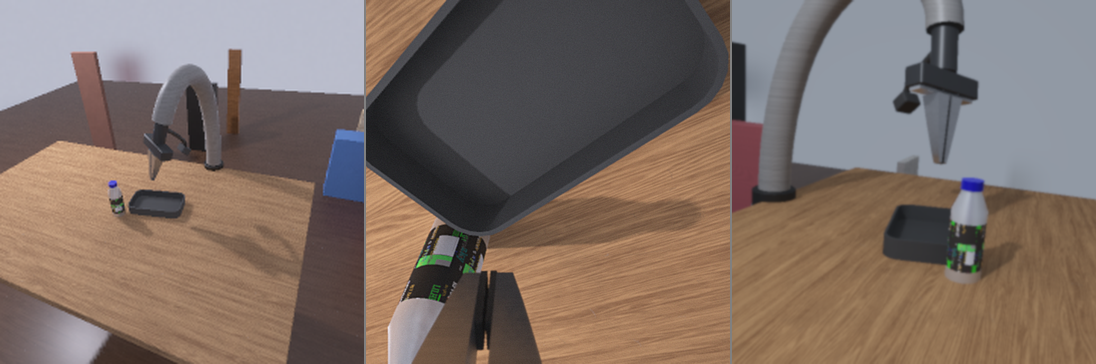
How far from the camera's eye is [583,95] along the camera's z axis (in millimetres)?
226

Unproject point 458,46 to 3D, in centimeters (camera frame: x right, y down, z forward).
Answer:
(-5.0, -7.7, 21.3)

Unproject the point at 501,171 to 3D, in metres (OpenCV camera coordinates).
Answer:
(-0.033, -0.007, 0.269)

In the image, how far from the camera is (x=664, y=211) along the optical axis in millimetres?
284

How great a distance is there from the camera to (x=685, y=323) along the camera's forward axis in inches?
14.82

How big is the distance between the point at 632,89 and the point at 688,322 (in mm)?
260

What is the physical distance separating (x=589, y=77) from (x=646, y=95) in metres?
0.035

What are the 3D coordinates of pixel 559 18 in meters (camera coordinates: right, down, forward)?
(0.006, -0.085, 0.199)

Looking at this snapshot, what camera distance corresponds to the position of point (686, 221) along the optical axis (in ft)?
0.945

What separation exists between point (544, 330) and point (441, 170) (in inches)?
9.05

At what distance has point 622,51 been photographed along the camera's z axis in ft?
0.680

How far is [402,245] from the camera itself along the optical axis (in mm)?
339

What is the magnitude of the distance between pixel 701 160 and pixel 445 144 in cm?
17.1

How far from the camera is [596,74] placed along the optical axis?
21.7cm

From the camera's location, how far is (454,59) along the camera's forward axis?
21.8 cm

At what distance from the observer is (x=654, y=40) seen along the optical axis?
202mm

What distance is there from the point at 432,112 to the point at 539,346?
0.310 meters
